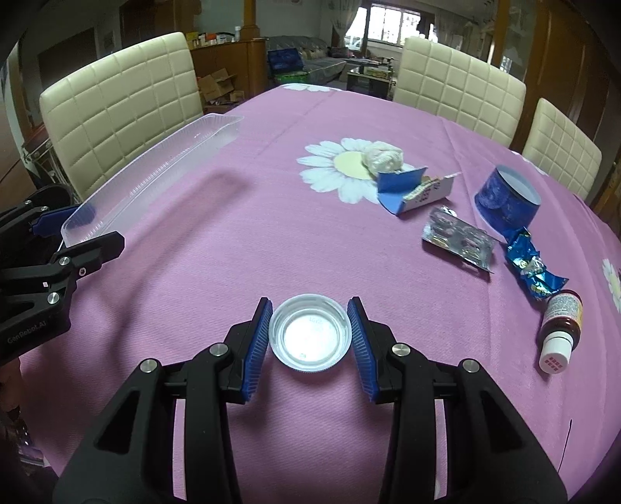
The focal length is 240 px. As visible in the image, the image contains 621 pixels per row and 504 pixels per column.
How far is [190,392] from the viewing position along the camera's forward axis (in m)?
0.06

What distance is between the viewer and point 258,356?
0.09 meters

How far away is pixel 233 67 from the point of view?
5.504 ft

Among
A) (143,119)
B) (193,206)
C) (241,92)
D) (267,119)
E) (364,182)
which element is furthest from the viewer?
(241,92)

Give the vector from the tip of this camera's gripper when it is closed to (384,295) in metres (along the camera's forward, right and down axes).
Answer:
(0.025, 0.049, -0.005)

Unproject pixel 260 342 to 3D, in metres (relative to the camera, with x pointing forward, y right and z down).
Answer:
(0.094, -0.021, 0.039)

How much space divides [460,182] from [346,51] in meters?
5.67

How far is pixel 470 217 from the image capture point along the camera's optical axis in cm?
21.3

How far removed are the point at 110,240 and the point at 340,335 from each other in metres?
0.14

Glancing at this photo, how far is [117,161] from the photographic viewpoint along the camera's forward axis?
361mm

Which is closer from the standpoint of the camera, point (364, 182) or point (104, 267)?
point (104, 267)

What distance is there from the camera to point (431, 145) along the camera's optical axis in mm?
313

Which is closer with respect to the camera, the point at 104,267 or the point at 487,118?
the point at 104,267

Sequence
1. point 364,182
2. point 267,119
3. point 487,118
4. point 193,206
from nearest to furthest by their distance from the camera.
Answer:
point 193,206 < point 364,182 < point 267,119 < point 487,118

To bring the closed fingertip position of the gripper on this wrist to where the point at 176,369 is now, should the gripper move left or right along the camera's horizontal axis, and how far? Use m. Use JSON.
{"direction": "left", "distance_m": 0.048}

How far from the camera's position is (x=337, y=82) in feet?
10.88

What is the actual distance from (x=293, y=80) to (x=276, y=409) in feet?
9.10

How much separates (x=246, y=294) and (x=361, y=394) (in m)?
0.10

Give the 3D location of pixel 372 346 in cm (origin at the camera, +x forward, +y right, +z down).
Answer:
(7.9, 2.2, 3.5)

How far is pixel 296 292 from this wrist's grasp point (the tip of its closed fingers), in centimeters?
2.8

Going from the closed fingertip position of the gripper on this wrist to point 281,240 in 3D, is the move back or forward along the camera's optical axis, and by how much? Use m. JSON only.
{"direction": "forward", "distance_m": 0.051}

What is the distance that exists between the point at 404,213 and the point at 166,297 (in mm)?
208

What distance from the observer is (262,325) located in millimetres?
99

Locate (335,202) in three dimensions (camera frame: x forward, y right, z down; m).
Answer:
(0.210, 0.022, -0.041)

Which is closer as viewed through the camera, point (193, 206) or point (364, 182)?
point (193, 206)

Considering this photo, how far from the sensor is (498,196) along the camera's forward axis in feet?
0.62

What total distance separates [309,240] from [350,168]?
0.374ft
